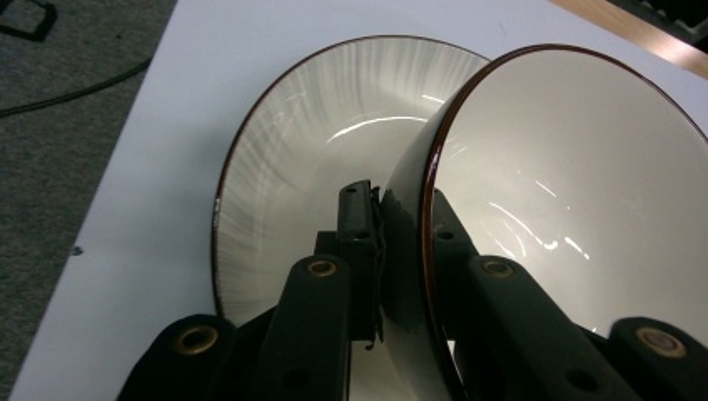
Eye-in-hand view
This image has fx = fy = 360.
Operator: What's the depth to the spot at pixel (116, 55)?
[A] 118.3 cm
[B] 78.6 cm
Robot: B
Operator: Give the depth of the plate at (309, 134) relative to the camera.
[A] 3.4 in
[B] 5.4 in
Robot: B
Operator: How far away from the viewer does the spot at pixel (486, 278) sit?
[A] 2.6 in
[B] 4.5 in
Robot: A
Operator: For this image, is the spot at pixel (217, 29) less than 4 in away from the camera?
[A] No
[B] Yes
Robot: A
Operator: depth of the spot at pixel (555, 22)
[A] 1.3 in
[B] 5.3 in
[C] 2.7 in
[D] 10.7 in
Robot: D
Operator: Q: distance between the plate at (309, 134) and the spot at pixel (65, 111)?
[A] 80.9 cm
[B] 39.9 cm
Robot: A
